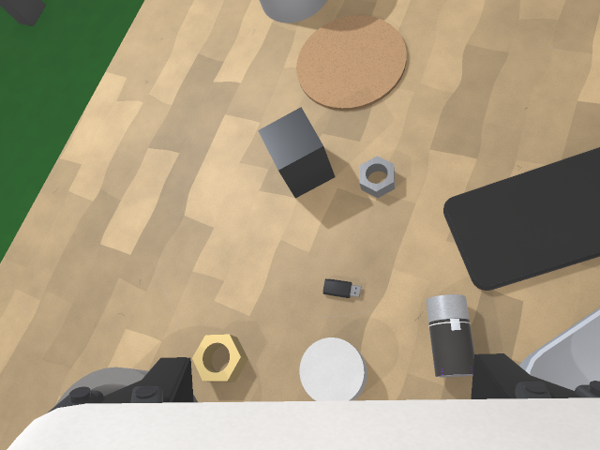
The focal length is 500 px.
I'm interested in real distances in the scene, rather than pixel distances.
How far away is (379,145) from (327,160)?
0.054 meters

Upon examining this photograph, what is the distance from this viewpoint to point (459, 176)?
0.374 metres

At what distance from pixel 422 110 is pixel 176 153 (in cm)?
21.4

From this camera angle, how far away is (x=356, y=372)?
32.1cm

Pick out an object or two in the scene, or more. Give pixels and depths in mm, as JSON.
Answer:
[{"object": "cylinder", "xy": [333, 370], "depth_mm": 325}, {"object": "block", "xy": [297, 152], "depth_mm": 352}, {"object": "battery", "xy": [450, 336], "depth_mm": 313}, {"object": "plug", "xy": [340, 289], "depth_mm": 359}, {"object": "phone", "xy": [567, 213], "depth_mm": 340}, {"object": "nut", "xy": [207, 354], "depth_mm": 362}]

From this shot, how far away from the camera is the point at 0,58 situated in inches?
70.73

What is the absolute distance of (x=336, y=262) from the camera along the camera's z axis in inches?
14.70

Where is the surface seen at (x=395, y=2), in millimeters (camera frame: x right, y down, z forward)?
(84, -197, 441)

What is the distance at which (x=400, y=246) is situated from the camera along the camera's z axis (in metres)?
0.366

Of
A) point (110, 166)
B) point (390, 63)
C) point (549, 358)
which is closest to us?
point (549, 358)

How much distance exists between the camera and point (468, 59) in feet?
1.330

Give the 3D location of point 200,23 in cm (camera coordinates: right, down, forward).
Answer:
(-9.8, -19.7, 48.5)

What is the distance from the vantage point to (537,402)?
7.8cm

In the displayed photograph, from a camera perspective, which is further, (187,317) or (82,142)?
(82,142)

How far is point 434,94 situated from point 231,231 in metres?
0.198

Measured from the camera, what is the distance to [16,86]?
172.9 centimetres

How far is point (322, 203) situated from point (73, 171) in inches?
9.48

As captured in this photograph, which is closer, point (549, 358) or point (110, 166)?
point (549, 358)
